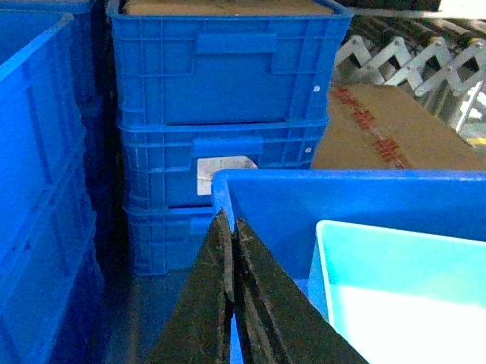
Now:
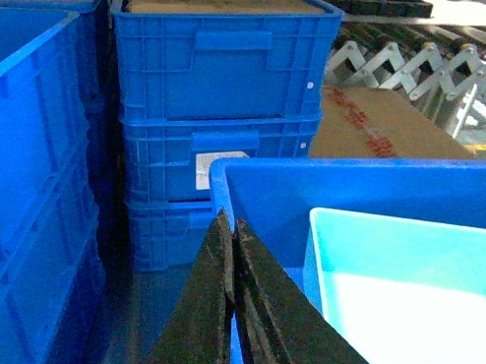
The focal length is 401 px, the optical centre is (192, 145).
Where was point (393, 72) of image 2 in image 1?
[398, 67]
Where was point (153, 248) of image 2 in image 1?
[153, 253]
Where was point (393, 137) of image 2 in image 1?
[398, 137]
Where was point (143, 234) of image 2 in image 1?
[142, 240]
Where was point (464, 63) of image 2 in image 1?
[472, 58]
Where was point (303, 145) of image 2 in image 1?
[308, 149]
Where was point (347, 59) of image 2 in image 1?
[352, 55]
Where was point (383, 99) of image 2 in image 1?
[388, 97]
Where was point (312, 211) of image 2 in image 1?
[318, 224]
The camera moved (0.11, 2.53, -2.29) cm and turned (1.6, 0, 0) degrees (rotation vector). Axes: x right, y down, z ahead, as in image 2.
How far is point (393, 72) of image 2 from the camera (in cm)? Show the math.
Match in image 1: (398, 67)
Lens distortion: small
Without the rotation = (398, 67) rotated by (-1.6, 0, 0) degrees = (397, 79)
Disparity in y = 79 - 72 = 7 px, too small to triangulate
Estimated depth ≈ 109.0 cm
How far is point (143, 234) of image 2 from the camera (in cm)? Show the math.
Match in image 1: (142, 240)
Lens distortion: small
Without the rotation = (142, 240) rotated by (-1.6, 0, 0) degrees = (142, 252)
Disparity in y = 252 - 234 = 18 px
Pixels from centre = 252 - 145 = 107 px
Depth = (focal length · move down - pixels from centre · move ahead) / disparity = (401 · 2.53 - 107 · (-2.29)) / 18 = (1014.53 - (-245.03)) / 18 = 1259.56 / 18 = 70.0 cm
